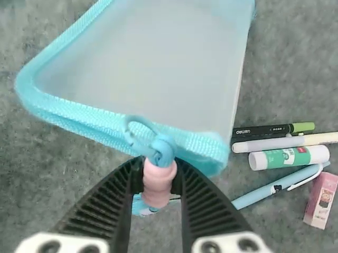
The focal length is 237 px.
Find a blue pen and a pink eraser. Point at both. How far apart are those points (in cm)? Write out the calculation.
Blue pen: at (277, 184), depth ~ 26.2 cm
Pink eraser: at (321, 199), depth ~ 25.8 cm
Difference across the image ~ 4.8 cm
Depth difference = 26.2 - 25.8 = 0.4 cm
Straight-line distance = sqrt(difference across the image**2 + depth difference**2) = sqrt(4.8**2 + 0.4**2) = 4.8 cm
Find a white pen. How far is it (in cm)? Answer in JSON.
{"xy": [285, 142], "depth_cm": 26.4}
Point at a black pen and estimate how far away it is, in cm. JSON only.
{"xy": [271, 129], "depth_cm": 26.4}
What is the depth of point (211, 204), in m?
0.096
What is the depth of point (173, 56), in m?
0.227
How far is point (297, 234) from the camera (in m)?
0.264
